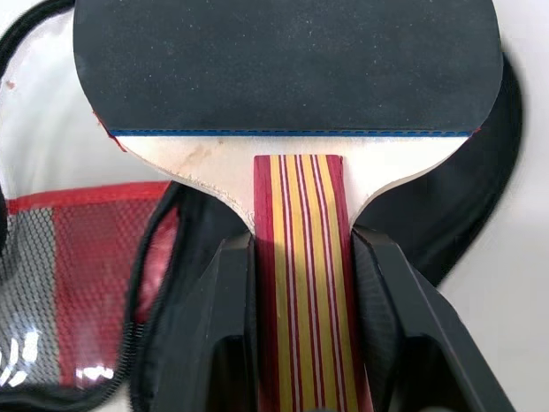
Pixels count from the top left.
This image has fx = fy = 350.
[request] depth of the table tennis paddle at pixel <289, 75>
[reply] The depth of the table tennis paddle at pixel <289, 75> is 4 in.
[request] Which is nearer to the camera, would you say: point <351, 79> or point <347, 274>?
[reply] Of point <351, 79> and point <347, 274>, the shallower in depth is point <347, 274>.
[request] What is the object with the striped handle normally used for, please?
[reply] Playing table tennis.
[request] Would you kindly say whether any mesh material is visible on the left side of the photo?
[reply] Yes, there is.
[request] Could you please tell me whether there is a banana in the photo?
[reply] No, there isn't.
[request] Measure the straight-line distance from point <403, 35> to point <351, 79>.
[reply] Measured point to point, point <403, 35> and point <351, 79> are 1 in apart.
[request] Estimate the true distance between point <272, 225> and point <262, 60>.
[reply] The estimated distance from point <262, 60> to point <272, 225> is 2 in.
